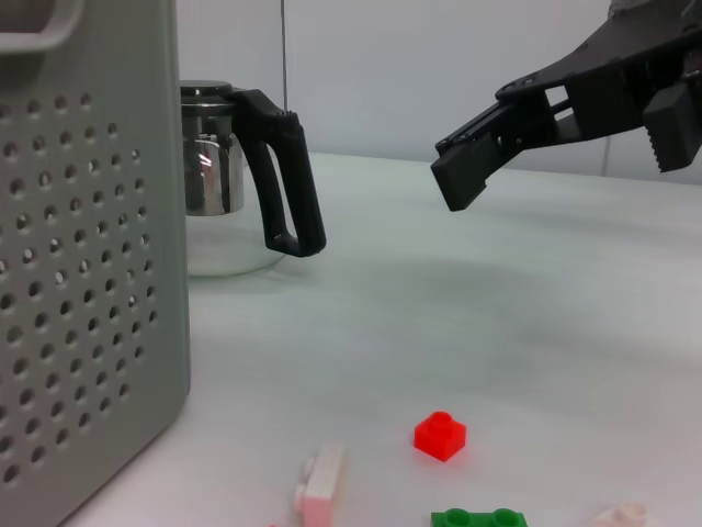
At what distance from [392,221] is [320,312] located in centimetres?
19.8

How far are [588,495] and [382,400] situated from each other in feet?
0.320

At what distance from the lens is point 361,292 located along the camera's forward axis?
0.431 meters

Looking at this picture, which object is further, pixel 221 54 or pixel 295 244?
pixel 221 54

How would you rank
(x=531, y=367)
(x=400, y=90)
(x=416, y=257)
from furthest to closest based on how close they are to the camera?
(x=400, y=90) → (x=416, y=257) → (x=531, y=367)

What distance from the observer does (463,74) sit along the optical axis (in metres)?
0.769

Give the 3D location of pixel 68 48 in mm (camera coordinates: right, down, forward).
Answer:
(-79, -63, 193)

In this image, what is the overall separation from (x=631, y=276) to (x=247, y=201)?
0.273 meters

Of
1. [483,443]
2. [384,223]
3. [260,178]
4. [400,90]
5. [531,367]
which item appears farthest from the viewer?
[400,90]

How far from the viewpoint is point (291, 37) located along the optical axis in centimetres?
82.6

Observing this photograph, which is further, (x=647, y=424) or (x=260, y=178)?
(x=260, y=178)

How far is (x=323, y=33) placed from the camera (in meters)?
0.811

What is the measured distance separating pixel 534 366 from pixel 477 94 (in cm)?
49.9

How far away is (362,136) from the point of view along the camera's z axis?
33.04 inches

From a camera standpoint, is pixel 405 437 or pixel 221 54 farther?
pixel 221 54

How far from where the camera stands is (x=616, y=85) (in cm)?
26.4

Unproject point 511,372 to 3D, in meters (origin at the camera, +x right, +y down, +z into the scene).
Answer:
(0.084, 0.053, 0.337)

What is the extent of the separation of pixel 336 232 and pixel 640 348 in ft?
0.854

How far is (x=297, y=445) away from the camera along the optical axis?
0.279 metres

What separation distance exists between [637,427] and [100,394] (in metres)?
0.222

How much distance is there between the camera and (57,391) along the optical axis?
21.2 cm

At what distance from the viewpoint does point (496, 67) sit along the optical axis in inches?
29.70

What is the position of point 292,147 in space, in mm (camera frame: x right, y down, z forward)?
(-32, -74, 408)
